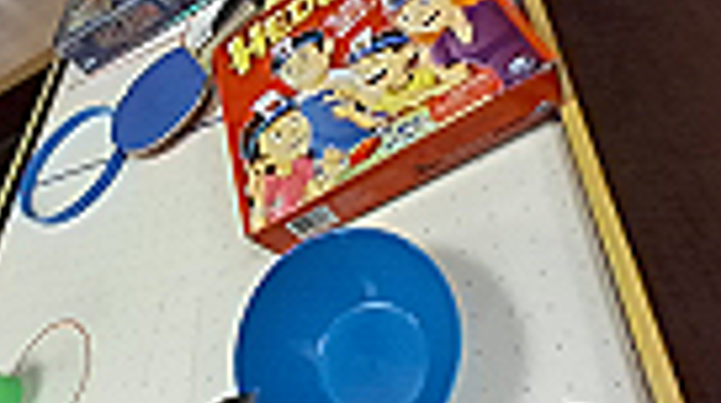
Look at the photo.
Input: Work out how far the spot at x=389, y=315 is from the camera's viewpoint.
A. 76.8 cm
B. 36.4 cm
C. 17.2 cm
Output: B
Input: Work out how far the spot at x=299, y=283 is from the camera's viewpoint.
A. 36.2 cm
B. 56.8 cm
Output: A
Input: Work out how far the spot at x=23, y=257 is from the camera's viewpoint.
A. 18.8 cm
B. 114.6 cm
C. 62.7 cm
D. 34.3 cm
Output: C
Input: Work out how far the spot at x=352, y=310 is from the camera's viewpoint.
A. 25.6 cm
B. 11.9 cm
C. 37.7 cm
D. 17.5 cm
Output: C
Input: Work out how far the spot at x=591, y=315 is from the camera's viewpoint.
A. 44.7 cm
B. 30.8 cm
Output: B
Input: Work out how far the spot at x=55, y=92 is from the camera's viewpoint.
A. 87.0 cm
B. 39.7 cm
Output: A
